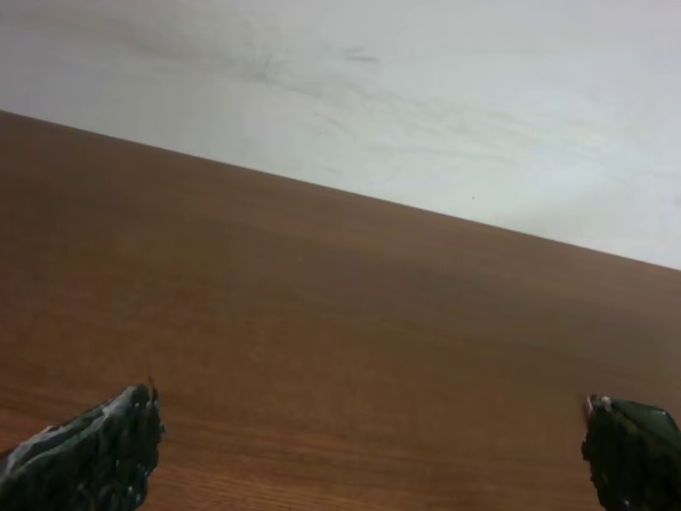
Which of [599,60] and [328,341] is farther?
[599,60]

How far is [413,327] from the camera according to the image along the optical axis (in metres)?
0.403

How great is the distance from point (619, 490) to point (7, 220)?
1.612ft

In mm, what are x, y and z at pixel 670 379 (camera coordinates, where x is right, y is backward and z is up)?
(308, -401, -116)

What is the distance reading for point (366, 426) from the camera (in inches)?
11.98

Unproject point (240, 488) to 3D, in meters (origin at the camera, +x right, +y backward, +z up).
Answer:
(-0.054, -0.256, -0.127)

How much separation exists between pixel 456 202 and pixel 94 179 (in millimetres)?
430

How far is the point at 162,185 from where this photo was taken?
538 millimetres

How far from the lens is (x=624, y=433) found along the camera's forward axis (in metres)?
0.081

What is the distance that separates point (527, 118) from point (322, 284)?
33.2 centimetres

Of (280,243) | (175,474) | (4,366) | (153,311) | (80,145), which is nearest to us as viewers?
(175,474)

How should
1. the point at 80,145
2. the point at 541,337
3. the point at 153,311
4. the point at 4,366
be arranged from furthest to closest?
the point at 80,145
the point at 541,337
the point at 153,311
the point at 4,366

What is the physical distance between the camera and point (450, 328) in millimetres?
410

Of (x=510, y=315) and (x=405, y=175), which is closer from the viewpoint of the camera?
(x=510, y=315)

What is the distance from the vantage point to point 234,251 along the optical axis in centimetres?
45.1

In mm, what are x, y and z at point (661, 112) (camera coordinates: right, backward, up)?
(388, -520, 173)

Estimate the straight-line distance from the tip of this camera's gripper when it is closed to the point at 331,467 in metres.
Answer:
0.203

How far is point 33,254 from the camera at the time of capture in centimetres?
39.5

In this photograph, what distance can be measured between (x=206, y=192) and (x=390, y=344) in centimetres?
29.5

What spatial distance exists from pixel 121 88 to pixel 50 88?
0.293 feet

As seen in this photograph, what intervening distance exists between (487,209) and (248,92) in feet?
1.115

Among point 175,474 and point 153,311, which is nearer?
point 175,474

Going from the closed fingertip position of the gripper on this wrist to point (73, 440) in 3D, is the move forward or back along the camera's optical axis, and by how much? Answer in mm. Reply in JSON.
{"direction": "back", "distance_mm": 20}

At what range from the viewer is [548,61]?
51.2 centimetres

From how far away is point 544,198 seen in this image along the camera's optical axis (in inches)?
23.25

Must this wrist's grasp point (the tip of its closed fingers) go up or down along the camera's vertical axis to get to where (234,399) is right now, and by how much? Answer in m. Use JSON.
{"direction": "down", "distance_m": 0.060}

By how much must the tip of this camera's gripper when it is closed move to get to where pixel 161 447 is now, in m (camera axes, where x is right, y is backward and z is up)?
(-0.109, -0.174, -0.075)
